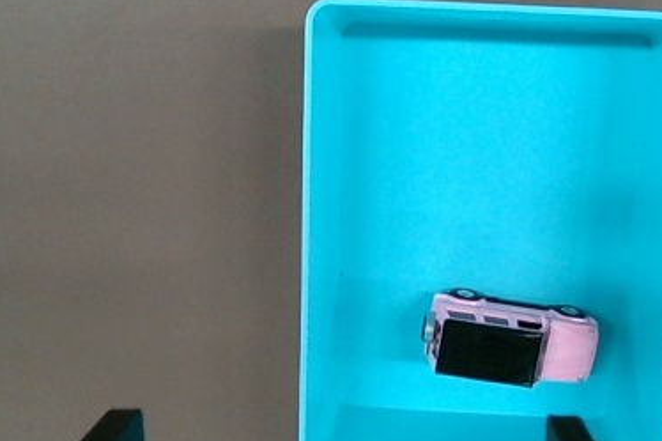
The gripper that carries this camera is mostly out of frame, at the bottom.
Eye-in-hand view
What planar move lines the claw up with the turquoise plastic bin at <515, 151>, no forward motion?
Needs 10.1 cm right and 4.1 cm up to point at the turquoise plastic bin.
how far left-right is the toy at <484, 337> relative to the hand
Approximately 7.5 cm right.
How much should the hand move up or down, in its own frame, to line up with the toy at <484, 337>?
The gripper's vertical error to the toy at <484, 337>, expressed in its own frame, is 8.5 cm down.
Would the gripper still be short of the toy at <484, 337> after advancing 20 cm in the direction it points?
Yes.
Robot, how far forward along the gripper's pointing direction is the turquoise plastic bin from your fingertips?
34.0 cm along the approach axis.
